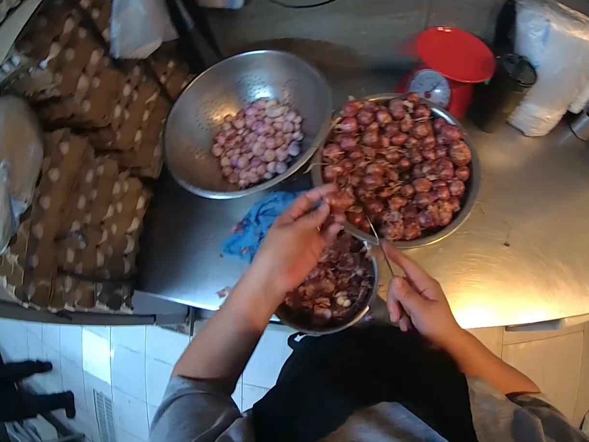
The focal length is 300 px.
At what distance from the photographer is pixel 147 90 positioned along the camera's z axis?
55.8 cm

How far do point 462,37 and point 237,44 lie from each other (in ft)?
1.695

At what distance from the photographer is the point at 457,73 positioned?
0.463 metres

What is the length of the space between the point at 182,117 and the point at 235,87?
138 mm

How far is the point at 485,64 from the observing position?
0.440 metres

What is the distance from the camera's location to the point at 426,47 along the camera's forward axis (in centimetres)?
46.5

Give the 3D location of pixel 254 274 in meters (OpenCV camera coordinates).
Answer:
(-0.047, 0.061, 0.336)

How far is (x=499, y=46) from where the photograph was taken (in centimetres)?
46.4

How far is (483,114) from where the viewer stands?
530 mm

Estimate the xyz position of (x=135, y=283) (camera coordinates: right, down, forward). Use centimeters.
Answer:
(-35.9, 14.0, 58.5)

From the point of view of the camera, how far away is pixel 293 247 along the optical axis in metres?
0.332

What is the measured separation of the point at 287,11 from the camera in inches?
20.47

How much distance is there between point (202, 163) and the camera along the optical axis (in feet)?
1.980

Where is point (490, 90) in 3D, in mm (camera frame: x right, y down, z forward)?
(402, -273, 478)

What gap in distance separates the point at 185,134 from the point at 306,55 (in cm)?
34.5
